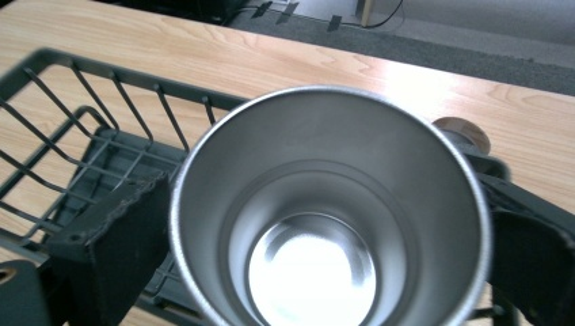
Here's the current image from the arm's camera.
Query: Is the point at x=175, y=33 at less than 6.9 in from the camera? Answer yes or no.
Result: no
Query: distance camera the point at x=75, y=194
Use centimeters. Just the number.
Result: 18
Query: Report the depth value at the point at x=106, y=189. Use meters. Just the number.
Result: 0.19
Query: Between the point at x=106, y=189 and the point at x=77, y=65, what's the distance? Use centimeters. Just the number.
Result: 8
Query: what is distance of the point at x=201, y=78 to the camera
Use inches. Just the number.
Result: 12
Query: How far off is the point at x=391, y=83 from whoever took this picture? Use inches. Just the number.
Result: 11
